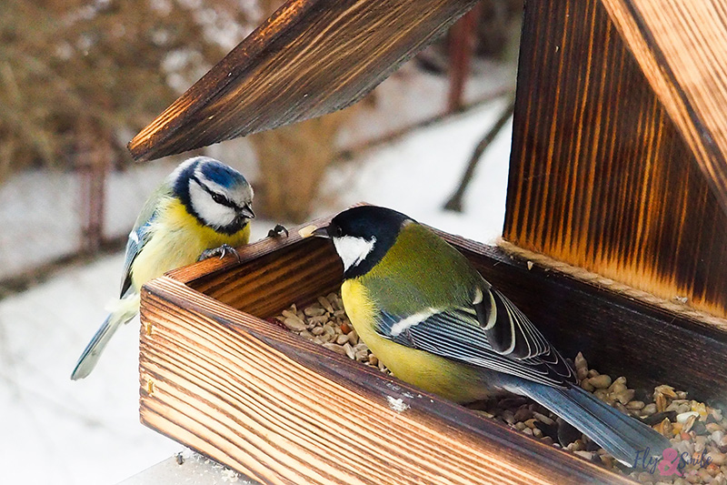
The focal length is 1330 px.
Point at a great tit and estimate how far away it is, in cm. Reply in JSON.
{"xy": [460, 328], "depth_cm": 41.0}
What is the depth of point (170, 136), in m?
0.389
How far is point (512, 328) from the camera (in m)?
0.408
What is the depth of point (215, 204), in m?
0.512
